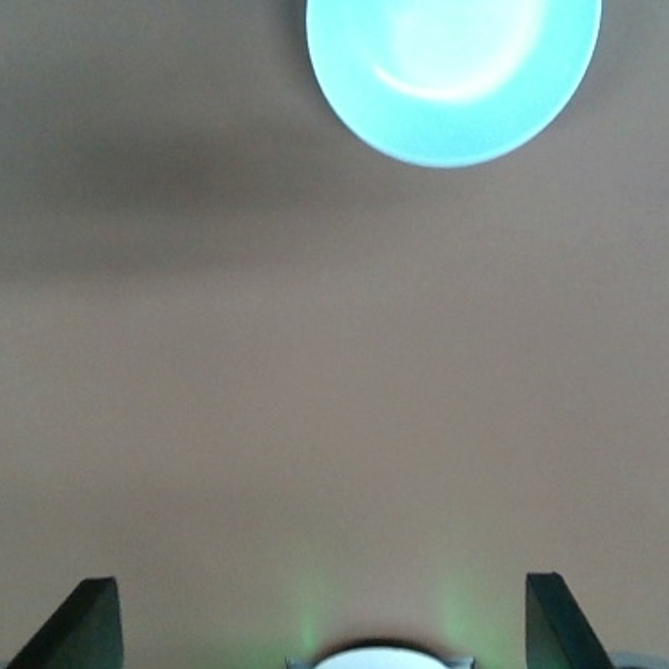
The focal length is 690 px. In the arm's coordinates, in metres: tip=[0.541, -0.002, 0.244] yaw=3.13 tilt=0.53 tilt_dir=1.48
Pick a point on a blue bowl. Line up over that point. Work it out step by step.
Blue bowl: pixel (454, 16)
Where the gripper would land: (360, 168)
Offset right in the picture ~ 0.044 m
Offset up in the picture ~ 0.075 m
Picture right, in the arm's axes = (cos(yaw), sin(yaw)) = (cos(3.13), sin(3.13)) = (-1.000, 0.012)
Picture up, in the arm's axes = (-sin(yaw), cos(yaw)) = (-0.012, -1.000)
Move = offset right * picture right + offset up * picture up = 0.044 * (-1.000, 0.012) + 0.075 * (-0.012, -1.000) = (-0.045, -0.074) m
Goal = tip + move = (0.541, -0.002) + (-0.045, -0.074) = (0.496, -0.076) m
Length of the move = sqrt((-0.045)**2 + (-0.074)**2) = 0.087 m
Lined up before the move (within 0.02 m)? 0.087 >= 0.02, so no
